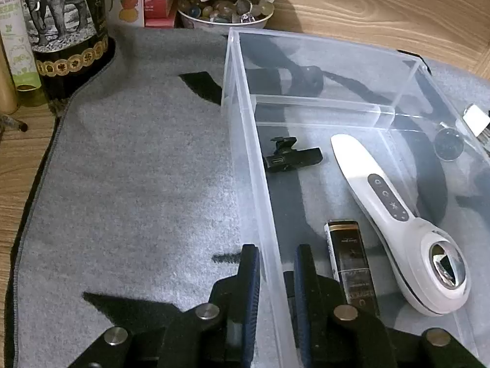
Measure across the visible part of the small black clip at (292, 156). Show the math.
Real size ≈ 2.2 cm
Edges: (291, 136), (294, 168)
Size in the image = √((294 - 291)² + (168 - 136)²) = 32 px
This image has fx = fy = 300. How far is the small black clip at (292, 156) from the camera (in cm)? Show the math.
Depth = focal length × real size / size in the image = 300 × 2.2 / 32 = 20.6 cm
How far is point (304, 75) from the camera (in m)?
0.22
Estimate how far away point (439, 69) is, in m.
0.38
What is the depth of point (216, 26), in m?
0.27
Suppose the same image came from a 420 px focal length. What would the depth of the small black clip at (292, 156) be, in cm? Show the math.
Depth = focal length × real size / size in the image = 420 × 2.2 / 32 = 28.9 cm
